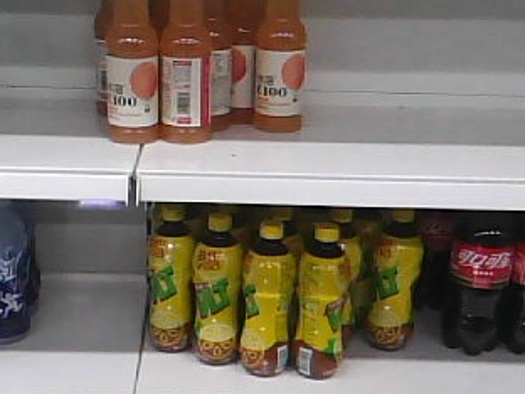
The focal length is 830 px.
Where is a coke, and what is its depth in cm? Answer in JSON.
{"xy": [480, 265], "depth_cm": 110.1}
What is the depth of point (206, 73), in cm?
99.9
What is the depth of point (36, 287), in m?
1.244
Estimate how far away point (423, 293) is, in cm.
122.4
